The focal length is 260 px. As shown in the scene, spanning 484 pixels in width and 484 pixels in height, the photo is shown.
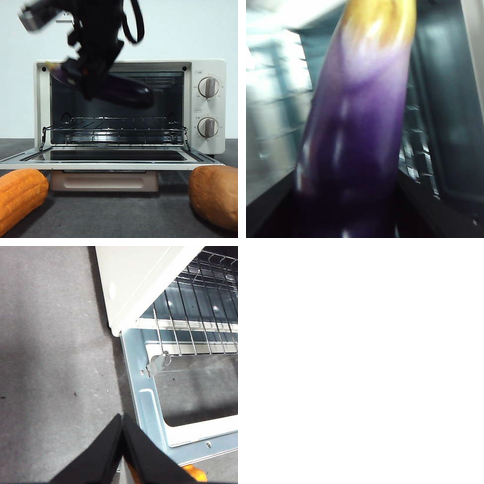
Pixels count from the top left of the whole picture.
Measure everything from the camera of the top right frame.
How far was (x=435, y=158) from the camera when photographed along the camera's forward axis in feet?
1.026

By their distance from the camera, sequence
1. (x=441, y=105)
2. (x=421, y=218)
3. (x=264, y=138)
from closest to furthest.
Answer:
(x=421, y=218) < (x=264, y=138) < (x=441, y=105)

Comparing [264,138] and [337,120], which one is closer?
[337,120]

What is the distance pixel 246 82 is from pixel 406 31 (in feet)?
0.592

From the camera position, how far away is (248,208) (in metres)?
0.083

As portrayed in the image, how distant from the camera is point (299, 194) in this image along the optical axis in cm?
8.8

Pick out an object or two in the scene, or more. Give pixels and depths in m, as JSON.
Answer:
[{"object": "eggplant", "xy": [356, 138], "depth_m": 0.084}]

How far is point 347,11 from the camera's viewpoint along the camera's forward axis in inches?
3.40

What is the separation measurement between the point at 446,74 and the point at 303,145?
228mm

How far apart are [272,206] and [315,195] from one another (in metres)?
0.015

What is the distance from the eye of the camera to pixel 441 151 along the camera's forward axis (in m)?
0.307

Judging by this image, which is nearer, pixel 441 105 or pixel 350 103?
pixel 350 103

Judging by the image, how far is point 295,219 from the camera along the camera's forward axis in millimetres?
92

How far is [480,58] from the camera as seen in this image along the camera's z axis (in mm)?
123

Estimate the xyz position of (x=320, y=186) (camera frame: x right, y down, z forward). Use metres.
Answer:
(-0.014, 0.022, 0.084)

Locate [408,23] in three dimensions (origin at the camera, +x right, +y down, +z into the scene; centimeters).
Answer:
(1.4, -3.1, 8.8)

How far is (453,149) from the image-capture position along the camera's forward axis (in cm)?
29.9
